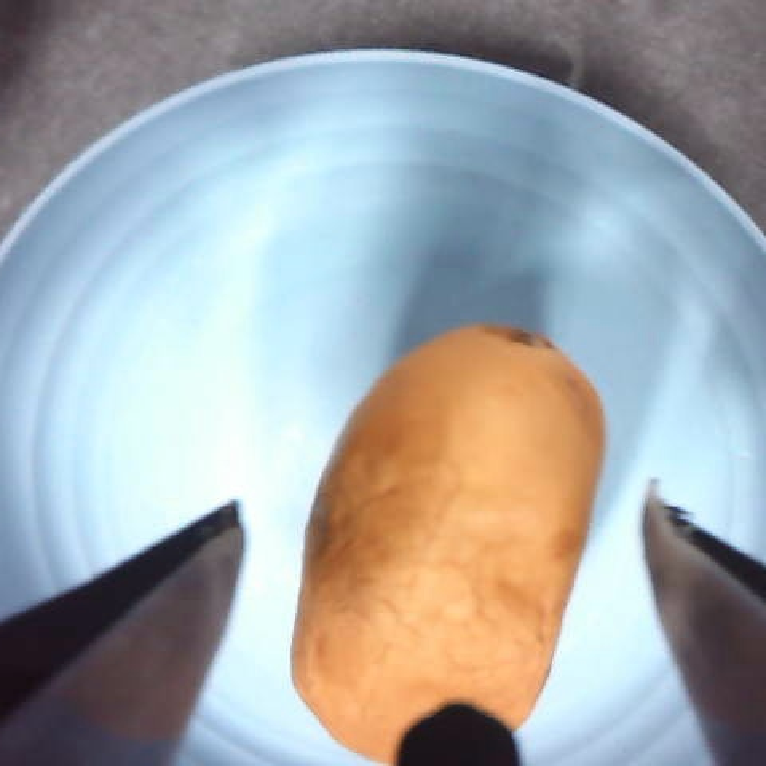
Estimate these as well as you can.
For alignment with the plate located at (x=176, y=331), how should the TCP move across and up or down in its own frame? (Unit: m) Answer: 0.063 m left and 0.022 m up.
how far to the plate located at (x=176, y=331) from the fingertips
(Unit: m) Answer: Approximately 0.082 m.
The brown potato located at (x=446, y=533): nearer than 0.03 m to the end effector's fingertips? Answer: Yes
